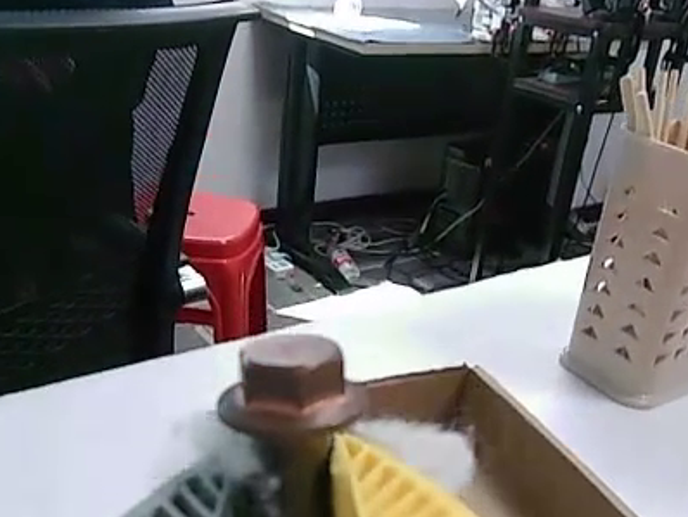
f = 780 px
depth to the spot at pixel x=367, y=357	2 feet
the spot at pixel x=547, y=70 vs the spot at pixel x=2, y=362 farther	the spot at pixel x=547, y=70
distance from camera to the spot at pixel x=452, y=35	8 feet
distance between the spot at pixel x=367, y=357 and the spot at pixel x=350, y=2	7 feet
